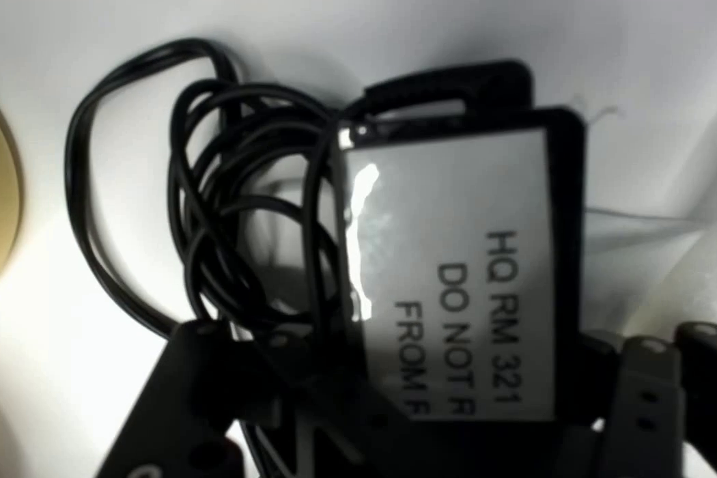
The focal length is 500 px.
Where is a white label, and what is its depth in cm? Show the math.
Pixel: (448, 200)
Edge pixels: (351, 283), (552, 274)
Size in pixels = sqrt((552 - 351)^2 + (283 - 274)^2) = 201 px
True size: about 4.4 cm
Depth = focal length * true size / size in pixels = 500 * 4.4 / 201 = 10.9 cm
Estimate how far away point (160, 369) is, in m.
0.109
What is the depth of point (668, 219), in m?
0.148
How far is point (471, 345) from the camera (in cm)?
11.4
